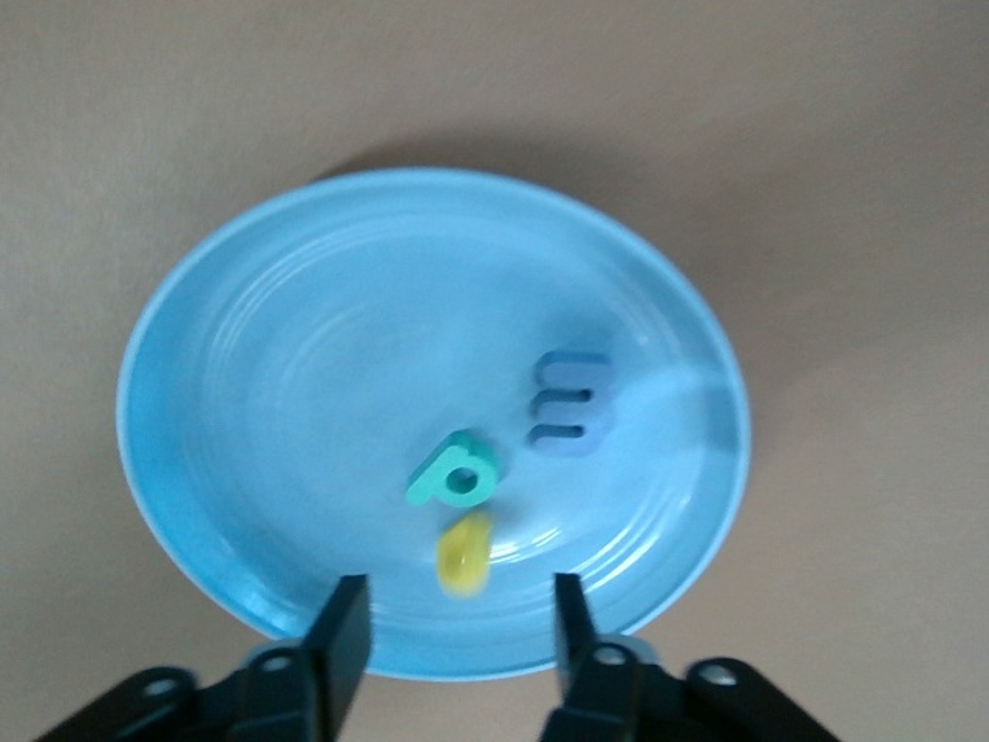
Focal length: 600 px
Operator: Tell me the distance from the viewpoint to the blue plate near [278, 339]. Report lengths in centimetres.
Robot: About 18.6 centimetres
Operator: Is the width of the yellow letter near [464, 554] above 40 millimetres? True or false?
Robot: False
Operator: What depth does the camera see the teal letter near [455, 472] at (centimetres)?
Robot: About 21.0 centimetres
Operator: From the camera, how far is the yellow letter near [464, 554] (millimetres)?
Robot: About 219 millimetres
